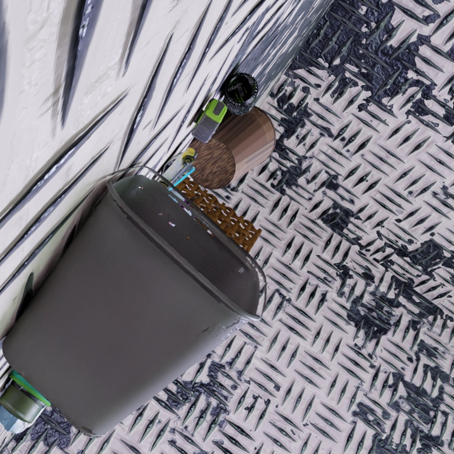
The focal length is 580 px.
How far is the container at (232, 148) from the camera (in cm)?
109.7
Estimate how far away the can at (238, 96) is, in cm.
95.0
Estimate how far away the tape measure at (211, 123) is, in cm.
84.5
